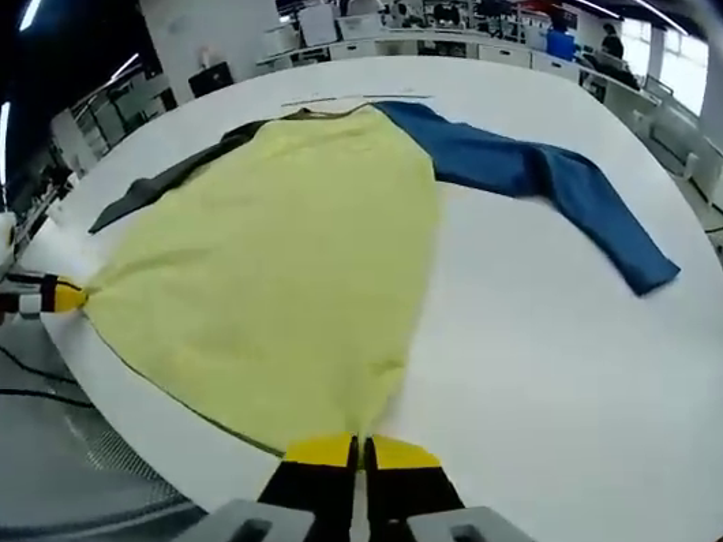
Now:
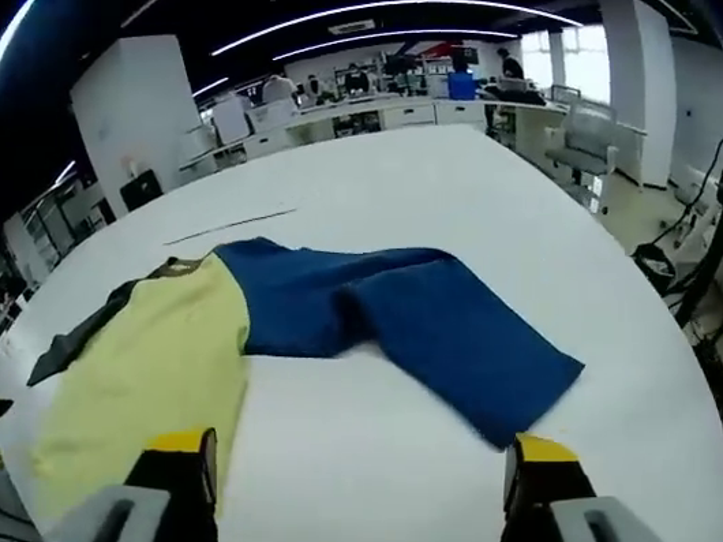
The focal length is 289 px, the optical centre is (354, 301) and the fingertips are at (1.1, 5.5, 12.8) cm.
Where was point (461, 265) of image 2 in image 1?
[602, 175]
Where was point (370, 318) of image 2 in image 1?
[550, 179]
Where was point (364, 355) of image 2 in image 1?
[545, 205]
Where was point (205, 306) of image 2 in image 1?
[372, 140]
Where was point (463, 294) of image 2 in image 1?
[606, 192]
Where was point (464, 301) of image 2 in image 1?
[607, 197]
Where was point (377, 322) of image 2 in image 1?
[554, 184]
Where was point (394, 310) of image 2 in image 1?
[566, 181]
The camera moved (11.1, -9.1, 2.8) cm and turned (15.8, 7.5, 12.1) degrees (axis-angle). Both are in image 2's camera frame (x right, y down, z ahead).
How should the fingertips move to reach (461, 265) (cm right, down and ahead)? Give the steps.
Same point in image 1: (602, 175)
Lens distortion: too large to triangulate
Estimated depth ≈ 23.1 cm
Right of the camera ≈ 9.1 cm
Down from the camera ≈ -3.0 cm
Offset = (right, down, depth) - fingertips = (9.1, -3.0, 23.1) - (1.1, 5.5, 12.8) = (8.0, -8.5, 10.3) cm
Is that point where the fingertips would close? no
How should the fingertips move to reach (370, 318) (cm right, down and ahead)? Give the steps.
Same point in image 1: (550, 179)
Lens distortion: too large to triangulate
Estimated depth ≈ 20.7 cm
Right of the camera = (x - centre x) × depth / focal length = (370 - 354) × 20.7 / 289 = 1.1 cm
Down from the camera = (y - centre y) × depth / focal length = (318 - 301) × 20.7 / 289 = 1.2 cm
Offset = (right, down, depth) - fingertips = (1.1, 1.2, 20.7) - (1.1, 5.5, 12.8) = (0.0, -4.3, 7.9) cm
Is that point where the fingertips would close? no
